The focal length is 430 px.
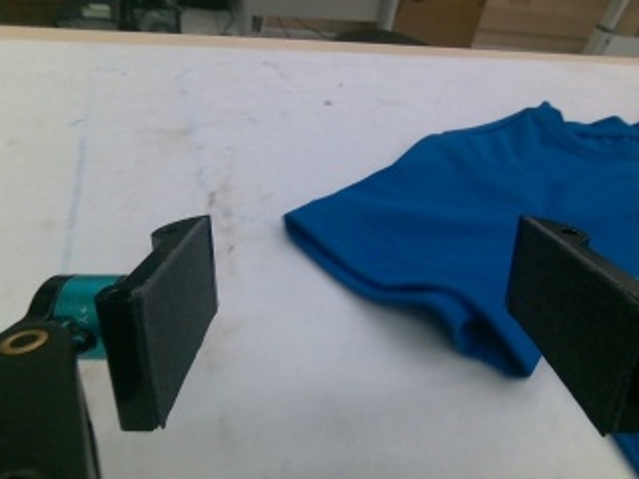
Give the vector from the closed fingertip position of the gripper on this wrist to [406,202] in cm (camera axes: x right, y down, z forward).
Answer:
(3.1, -2.4, 9.8)

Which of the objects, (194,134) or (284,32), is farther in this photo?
(284,32)

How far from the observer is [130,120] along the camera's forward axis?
0.234 m

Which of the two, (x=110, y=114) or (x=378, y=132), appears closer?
(x=110, y=114)

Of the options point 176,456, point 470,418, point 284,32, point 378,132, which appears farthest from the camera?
point 284,32

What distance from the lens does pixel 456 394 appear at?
0.143 meters

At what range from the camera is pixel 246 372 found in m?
0.136

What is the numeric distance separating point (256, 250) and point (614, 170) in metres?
0.238

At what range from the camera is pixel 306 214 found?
0.613ft

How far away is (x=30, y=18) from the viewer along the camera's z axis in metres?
1.337

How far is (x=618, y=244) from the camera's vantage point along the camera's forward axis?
214mm

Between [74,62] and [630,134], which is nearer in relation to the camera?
[74,62]

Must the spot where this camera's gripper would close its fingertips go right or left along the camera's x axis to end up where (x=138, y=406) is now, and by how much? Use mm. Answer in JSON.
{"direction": "left", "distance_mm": 41}

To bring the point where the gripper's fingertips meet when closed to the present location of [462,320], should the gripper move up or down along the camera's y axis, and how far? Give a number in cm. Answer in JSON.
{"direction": "down", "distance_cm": 2.2}

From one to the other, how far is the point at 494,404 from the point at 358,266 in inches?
2.73

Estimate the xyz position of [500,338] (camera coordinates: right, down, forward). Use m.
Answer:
(0.064, 0.035, 0.152)

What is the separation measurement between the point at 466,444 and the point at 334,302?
6.3cm

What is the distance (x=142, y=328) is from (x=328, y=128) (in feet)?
0.696

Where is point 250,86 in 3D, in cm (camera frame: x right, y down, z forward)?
(-4.6, -10.2, 28.8)

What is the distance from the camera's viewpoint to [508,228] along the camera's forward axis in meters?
0.205

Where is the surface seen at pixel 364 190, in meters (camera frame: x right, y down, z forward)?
(0.022, -0.024, 0.211)

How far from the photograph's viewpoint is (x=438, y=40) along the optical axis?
2.119m

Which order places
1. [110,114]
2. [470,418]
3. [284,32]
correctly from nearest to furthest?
1. [470,418]
2. [110,114]
3. [284,32]

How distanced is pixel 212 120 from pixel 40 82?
10.4 cm

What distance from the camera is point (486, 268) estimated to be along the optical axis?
17.8 cm

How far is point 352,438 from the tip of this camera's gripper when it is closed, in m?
0.054

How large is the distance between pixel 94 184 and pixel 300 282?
4.08 inches
